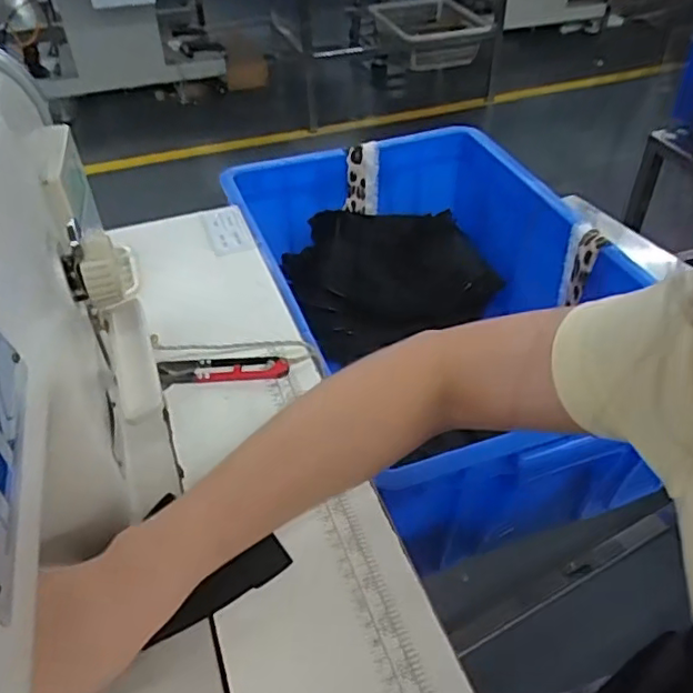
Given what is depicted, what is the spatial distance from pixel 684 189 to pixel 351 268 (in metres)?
1.12

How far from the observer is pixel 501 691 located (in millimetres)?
983

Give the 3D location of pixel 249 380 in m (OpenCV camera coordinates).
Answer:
(-0.071, 0.025, 0.471)

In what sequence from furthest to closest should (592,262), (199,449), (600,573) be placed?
1. (600,573)
2. (592,262)
3. (199,449)

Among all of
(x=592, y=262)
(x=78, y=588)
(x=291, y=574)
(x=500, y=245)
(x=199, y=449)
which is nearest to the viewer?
(x=78, y=588)

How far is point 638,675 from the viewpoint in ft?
1.52

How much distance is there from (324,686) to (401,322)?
0.57 meters

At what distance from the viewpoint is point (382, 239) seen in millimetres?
890

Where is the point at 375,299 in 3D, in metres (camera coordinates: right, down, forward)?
(0.037, -0.060, 0.813)

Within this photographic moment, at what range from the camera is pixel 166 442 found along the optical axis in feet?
1.42

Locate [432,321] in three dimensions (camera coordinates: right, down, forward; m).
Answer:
(0.115, -0.033, 0.854)

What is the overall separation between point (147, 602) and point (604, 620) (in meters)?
1.00

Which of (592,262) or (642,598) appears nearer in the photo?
(592,262)

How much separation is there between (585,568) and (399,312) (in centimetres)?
55.8

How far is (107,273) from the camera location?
1.142 feet

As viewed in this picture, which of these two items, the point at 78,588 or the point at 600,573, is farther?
the point at 600,573

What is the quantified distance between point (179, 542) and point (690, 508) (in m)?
0.24

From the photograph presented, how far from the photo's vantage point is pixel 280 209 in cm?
87.8

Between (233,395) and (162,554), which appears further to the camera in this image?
(233,395)

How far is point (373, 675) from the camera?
32.4cm

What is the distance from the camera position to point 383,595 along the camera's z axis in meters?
0.35

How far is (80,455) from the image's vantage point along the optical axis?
0.33m

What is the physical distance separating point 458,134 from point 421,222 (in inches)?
5.19
